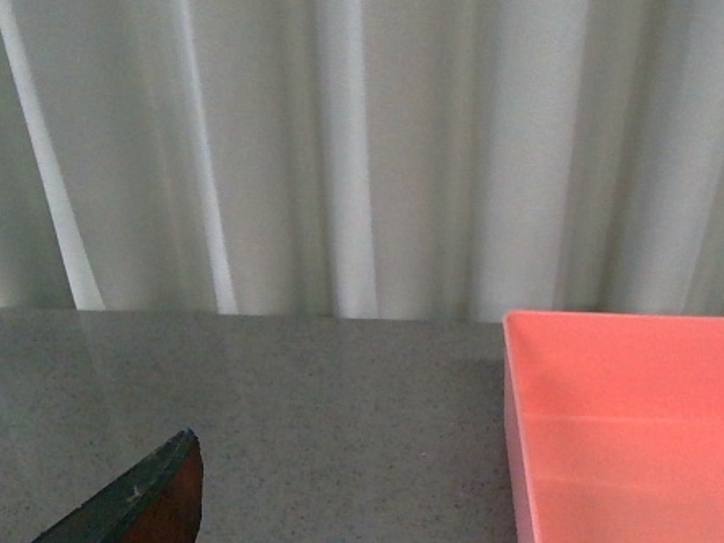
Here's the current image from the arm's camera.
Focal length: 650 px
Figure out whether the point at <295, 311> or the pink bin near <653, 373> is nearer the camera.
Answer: the pink bin near <653, 373>
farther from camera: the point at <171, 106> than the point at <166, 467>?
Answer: yes
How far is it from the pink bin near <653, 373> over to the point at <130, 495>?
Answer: 532 mm
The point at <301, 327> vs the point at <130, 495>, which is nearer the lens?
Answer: the point at <130, 495>
